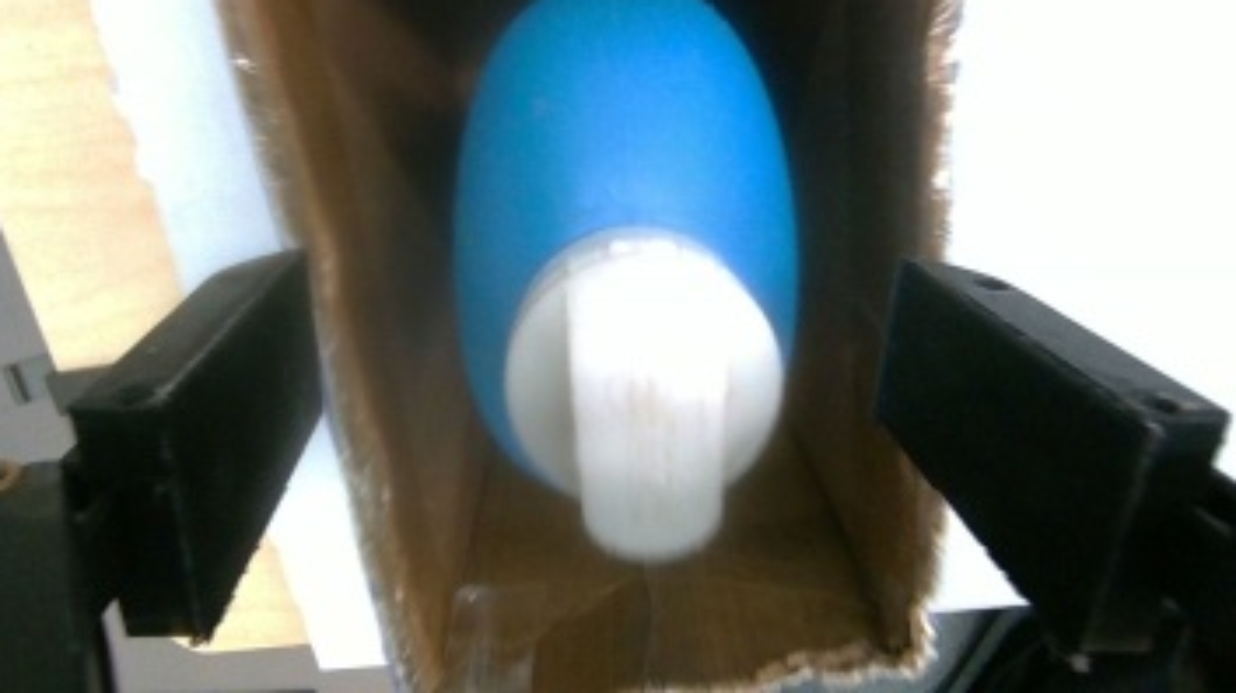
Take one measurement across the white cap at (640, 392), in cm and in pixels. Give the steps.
Real span ≈ 2.6 cm
Opposite edges: (544, 470), (753, 301)
Span in pixels = sqrt((753 - 544)^2 + (470 - 301)^2) = 269 px
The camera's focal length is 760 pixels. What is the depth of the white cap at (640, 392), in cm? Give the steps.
Distance from the camera = focal length * real span / span in pixels = 760 * 2.6 / 269 = 7.3 cm
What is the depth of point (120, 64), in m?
0.28
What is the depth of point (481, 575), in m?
0.17
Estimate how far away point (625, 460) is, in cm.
6.8
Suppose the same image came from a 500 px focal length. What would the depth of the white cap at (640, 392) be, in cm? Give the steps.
Distance from the camera = focal length * real span / span in pixels = 500 * 2.6 / 269 = 4.8 cm
